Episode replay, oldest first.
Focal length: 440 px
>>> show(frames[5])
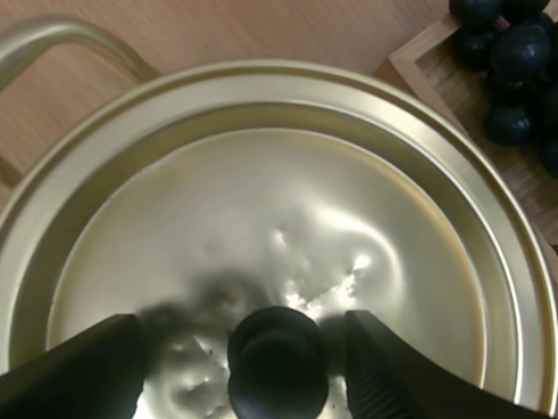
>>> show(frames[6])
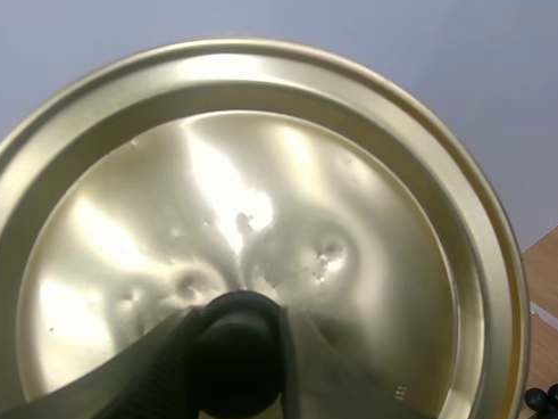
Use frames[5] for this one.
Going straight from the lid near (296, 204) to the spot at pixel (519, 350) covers 8.3 cm.
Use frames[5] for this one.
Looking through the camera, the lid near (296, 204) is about 13.0 cm away.
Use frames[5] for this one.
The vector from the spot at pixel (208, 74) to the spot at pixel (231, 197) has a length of 3.5 cm.
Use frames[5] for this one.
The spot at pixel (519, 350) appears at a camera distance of 13.3 cm.
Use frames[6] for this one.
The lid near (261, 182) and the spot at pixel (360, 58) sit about 23.7 cm from each other.
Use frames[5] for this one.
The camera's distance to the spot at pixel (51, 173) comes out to 12.2 cm.
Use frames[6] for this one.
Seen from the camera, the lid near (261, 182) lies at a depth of 15.1 cm.
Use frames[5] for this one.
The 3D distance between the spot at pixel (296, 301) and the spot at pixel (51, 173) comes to 7.7 cm.
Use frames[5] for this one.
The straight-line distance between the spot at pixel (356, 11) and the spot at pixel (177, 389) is 18.0 cm.
